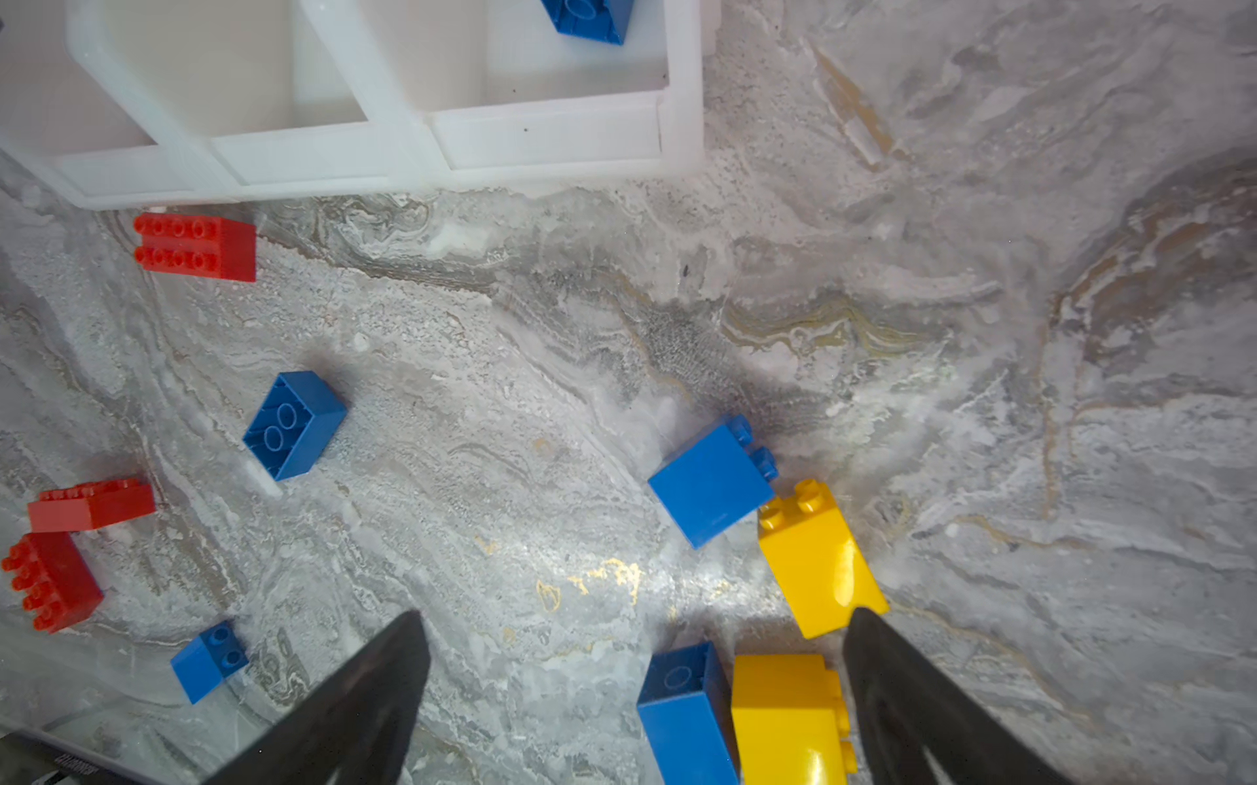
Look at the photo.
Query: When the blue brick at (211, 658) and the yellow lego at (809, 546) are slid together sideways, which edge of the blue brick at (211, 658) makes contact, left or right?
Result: right
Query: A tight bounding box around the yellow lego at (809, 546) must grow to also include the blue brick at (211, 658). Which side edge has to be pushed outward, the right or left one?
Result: left
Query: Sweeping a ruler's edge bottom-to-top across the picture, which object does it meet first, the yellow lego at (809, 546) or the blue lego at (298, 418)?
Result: the yellow lego
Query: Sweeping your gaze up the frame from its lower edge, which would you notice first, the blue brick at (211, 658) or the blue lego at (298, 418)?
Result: the blue brick
